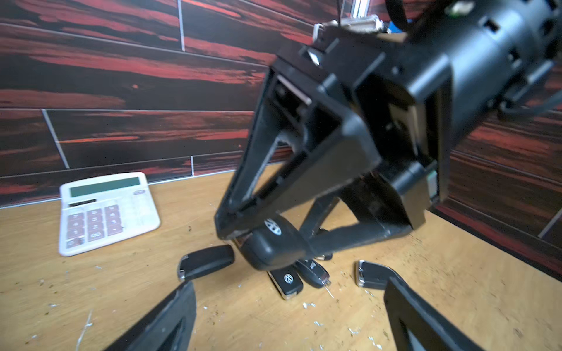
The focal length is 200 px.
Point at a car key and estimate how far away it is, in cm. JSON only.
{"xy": [285, 279], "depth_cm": 27.2}
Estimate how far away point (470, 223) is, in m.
0.508
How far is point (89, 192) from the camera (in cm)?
35.2
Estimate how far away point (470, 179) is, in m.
0.495
